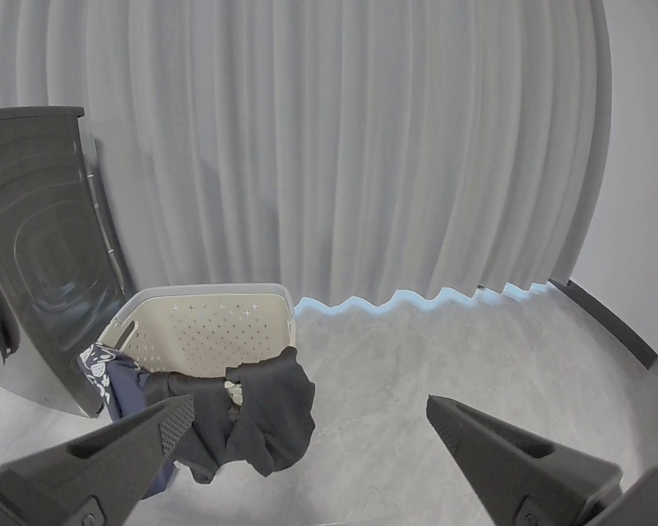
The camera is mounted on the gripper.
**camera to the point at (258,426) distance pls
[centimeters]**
The point at (258,426) sits about 33.6 cm away.

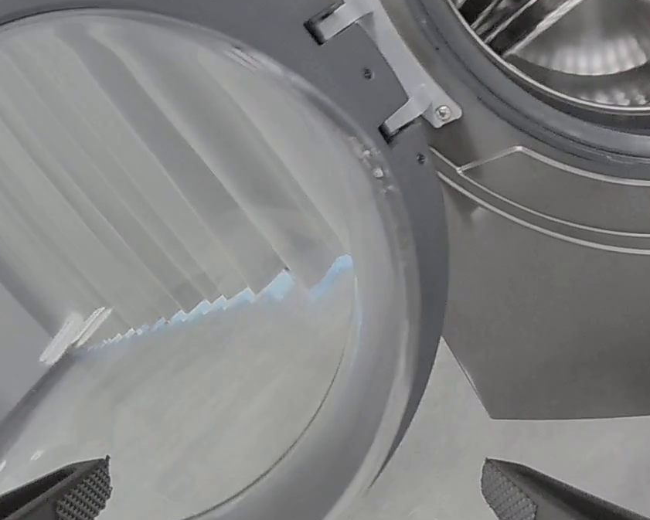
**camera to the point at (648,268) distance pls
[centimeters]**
The point at (648,268) sits about 27.9 cm away.

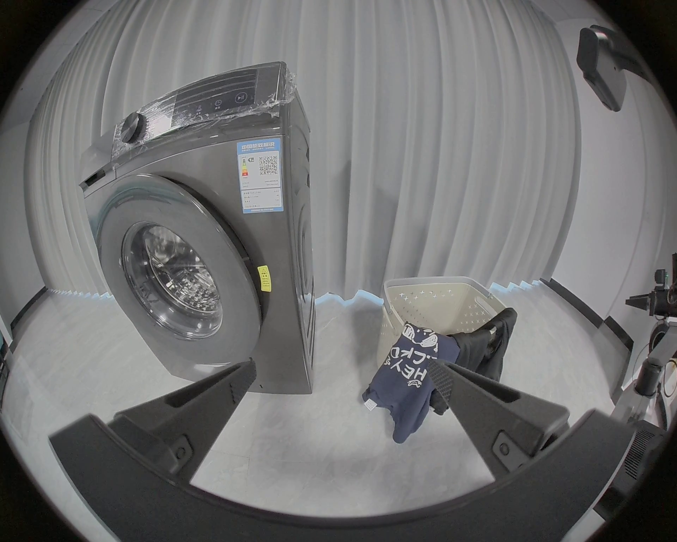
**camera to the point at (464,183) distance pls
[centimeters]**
The point at (464,183) sits about 77.1 cm away.

